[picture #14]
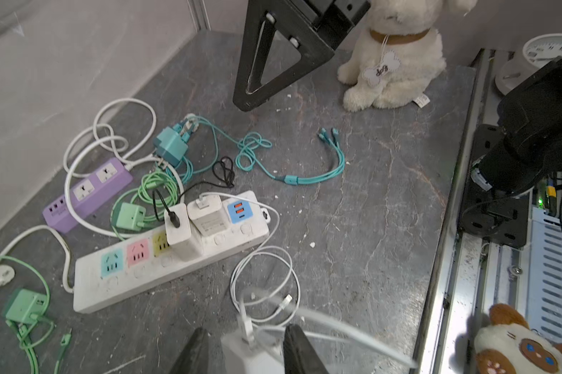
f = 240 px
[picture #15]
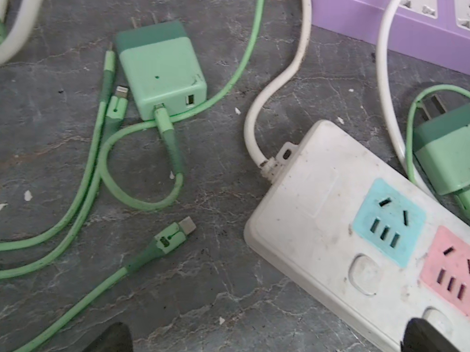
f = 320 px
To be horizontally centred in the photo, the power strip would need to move left.
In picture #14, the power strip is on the left.
